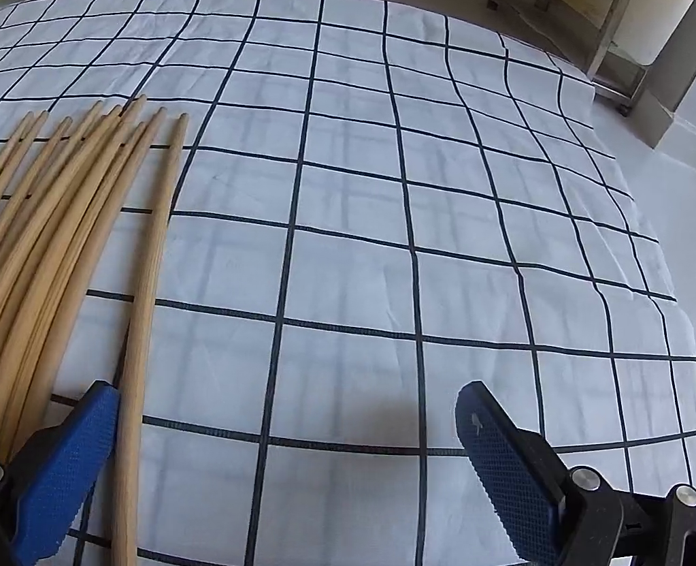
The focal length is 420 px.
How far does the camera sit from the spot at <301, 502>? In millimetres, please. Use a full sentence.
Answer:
The spot at <301, 502> lies at roughly 102 millimetres from the camera.
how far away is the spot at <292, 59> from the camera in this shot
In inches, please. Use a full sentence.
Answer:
From the viewpoint of this photo, the spot at <292, 59> is 8.9 inches away.
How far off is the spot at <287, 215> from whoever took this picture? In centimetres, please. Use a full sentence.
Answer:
Seen from the camera, the spot at <287, 215> lies at a depth of 15.5 centimetres.
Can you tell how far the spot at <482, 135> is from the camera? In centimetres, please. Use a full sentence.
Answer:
Looking through the camera, the spot at <482, 135> is about 21.7 centimetres away.
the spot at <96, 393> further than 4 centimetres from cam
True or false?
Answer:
true
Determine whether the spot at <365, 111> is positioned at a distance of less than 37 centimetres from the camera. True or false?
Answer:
true
